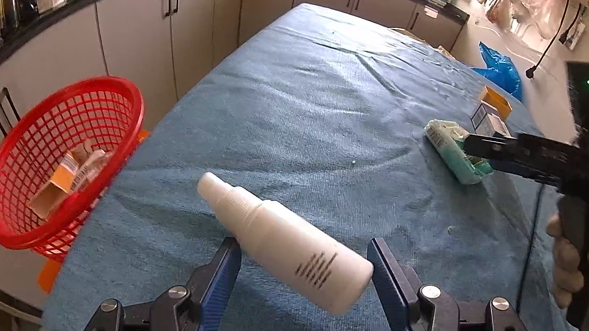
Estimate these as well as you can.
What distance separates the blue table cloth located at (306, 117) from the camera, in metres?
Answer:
0.22
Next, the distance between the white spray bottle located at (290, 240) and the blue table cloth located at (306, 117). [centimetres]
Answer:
14
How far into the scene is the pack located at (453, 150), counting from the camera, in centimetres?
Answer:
21
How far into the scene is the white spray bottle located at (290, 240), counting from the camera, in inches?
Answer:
4
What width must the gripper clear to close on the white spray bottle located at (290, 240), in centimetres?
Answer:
3
